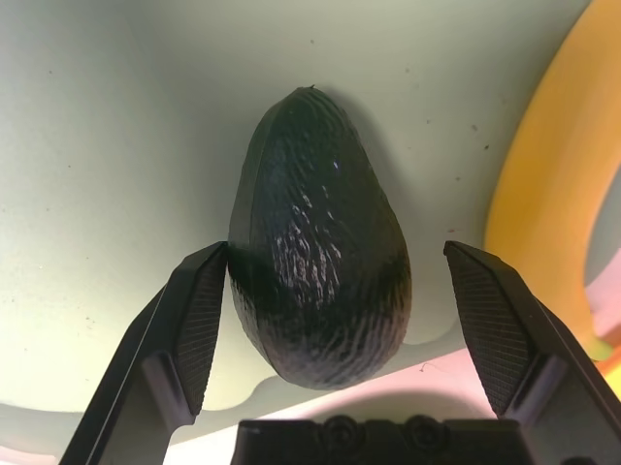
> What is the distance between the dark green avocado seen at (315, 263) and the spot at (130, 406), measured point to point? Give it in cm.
around 5.5 cm
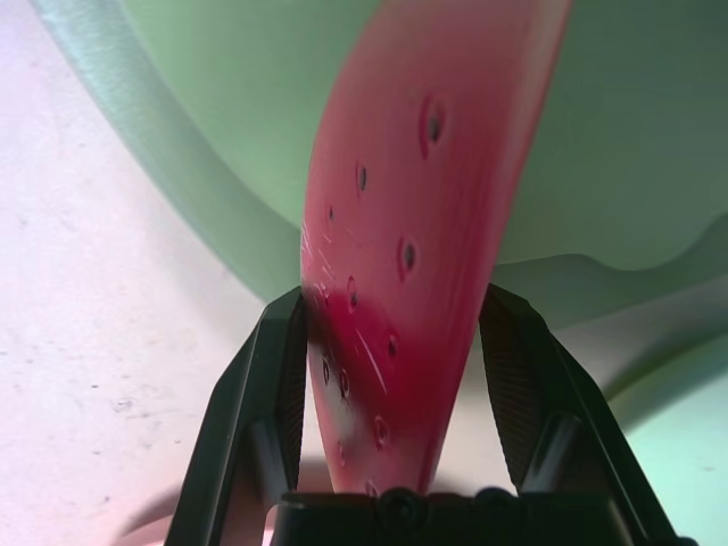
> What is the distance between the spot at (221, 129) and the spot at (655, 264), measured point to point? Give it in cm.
around 13.4 cm
